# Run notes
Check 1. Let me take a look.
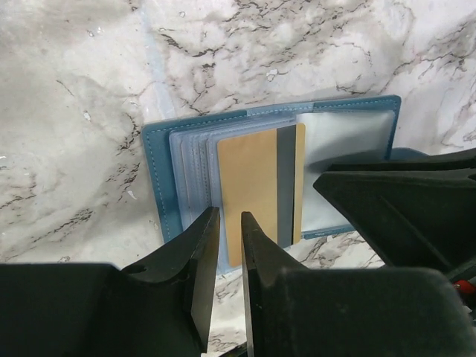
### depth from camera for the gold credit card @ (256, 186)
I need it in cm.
16.9cm.

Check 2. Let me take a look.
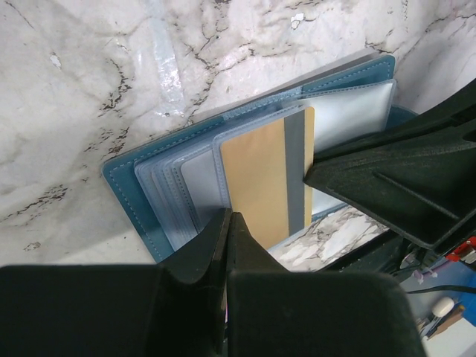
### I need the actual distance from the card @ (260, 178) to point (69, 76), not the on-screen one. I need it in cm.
9.3cm.

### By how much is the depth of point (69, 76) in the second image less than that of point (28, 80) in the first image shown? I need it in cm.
2.0cm.

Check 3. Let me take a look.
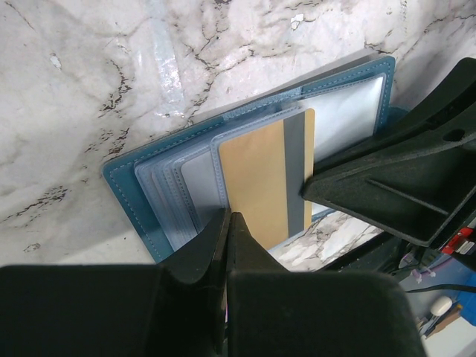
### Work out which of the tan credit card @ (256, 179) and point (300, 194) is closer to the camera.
The tan credit card @ (256, 179).

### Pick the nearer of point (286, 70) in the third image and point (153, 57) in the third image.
Point (153, 57) in the third image.

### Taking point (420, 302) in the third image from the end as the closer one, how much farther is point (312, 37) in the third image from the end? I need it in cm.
13.5cm.

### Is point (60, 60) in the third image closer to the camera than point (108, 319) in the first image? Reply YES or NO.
NO.

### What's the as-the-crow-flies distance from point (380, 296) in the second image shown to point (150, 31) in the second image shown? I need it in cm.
11.0cm.

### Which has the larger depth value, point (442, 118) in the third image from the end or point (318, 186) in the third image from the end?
Point (442, 118) in the third image from the end.

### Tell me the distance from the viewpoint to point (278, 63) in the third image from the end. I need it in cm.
16.3cm.

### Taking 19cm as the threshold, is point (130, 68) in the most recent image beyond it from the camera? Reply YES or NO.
NO.

